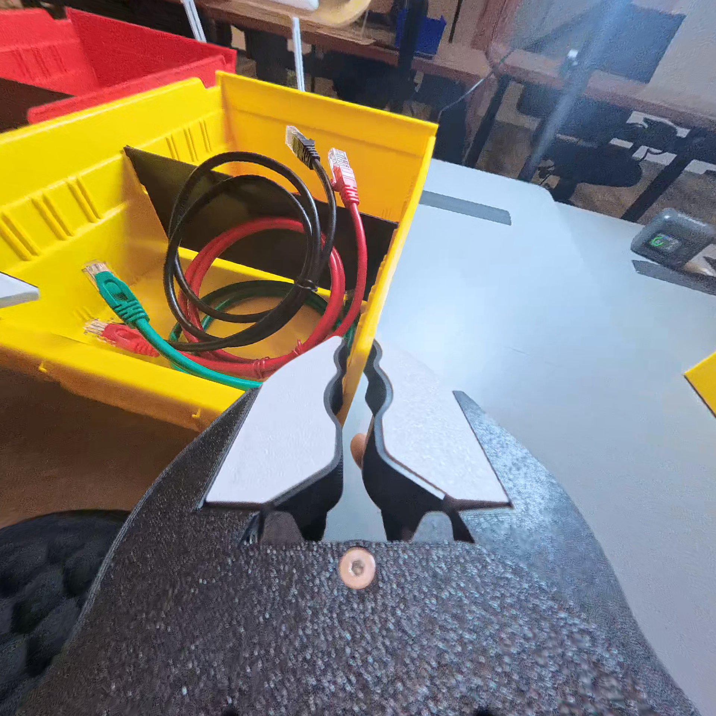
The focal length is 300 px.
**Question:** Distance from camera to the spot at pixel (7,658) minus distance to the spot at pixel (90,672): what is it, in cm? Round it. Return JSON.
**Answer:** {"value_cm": 7}

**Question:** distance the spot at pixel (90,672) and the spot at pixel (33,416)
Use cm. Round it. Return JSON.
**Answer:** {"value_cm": 21}

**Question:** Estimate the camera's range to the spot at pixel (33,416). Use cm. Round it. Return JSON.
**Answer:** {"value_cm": 18}

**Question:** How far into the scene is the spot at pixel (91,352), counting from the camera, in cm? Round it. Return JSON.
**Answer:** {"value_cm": 14}

